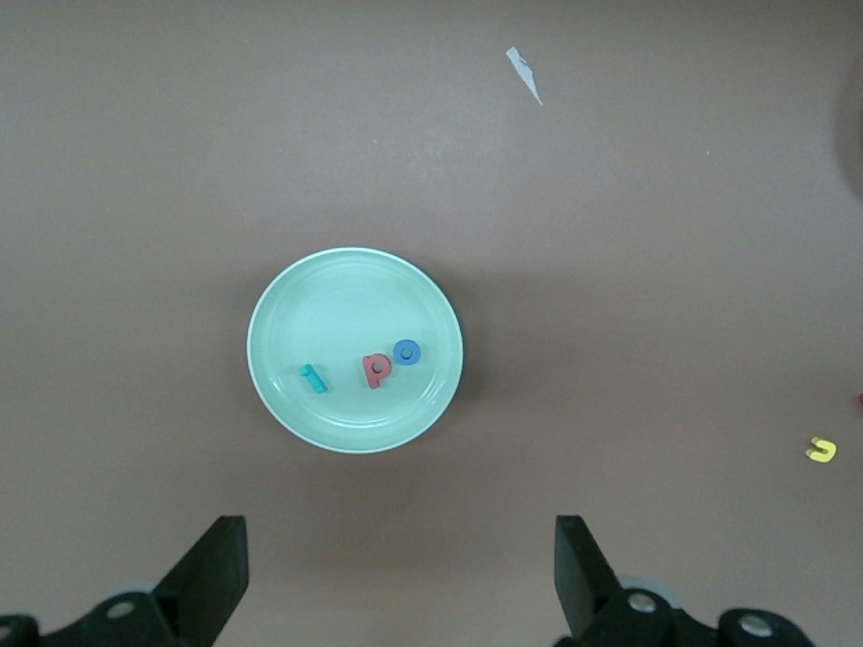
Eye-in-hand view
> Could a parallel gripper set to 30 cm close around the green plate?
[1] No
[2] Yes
[2] Yes
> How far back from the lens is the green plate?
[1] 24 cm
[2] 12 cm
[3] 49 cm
[3] 49 cm
